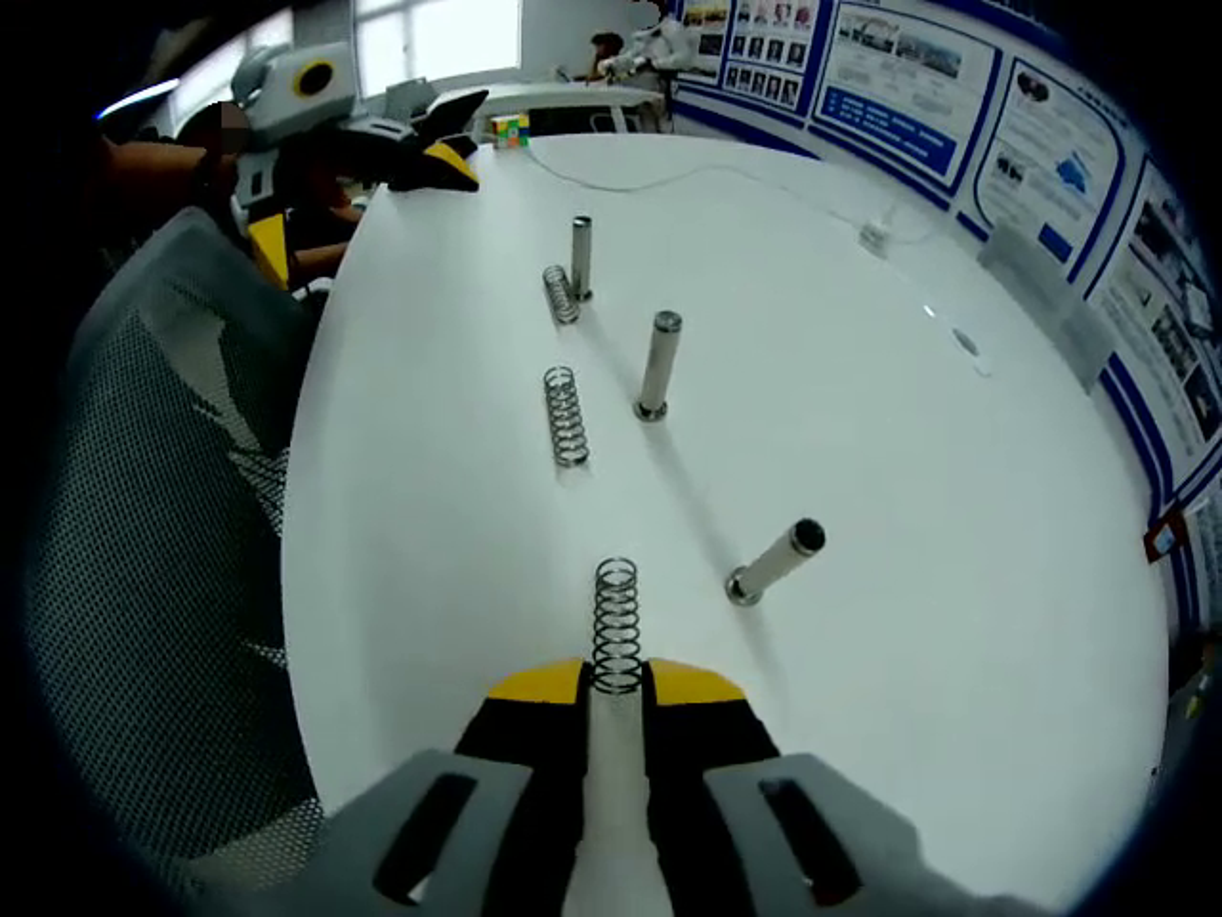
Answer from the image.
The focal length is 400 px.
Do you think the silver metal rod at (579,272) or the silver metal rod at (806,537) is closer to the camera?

silver metal rod at (806,537)

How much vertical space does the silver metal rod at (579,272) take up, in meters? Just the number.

0.056

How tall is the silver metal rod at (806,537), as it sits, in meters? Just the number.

0.058

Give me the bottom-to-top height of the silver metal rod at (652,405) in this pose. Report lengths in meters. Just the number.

0.058

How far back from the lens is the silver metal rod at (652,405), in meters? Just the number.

0.193

